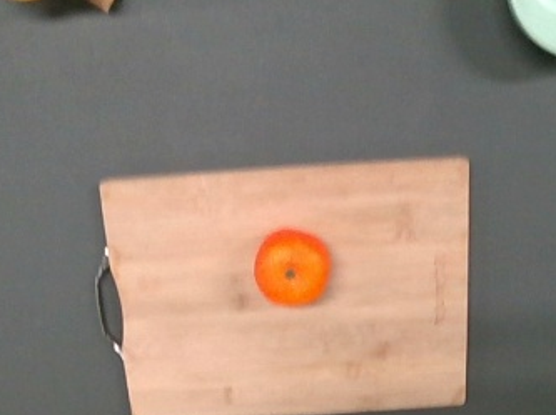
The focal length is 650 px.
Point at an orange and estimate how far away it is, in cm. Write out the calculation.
Position in the image: (291, 270)
Endpoints: (257, 259), (328, 277)
Size in pixels = √((328 − 257)² + (277 − 259)²) = 73 px
True size ≈ 6.2 cm
Depth = focal length × true size / size in pixels = 650 × 6.2 / 73 = 55.2 cm
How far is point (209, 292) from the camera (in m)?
0.602
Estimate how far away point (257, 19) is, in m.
0.550
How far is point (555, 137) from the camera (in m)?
0.579
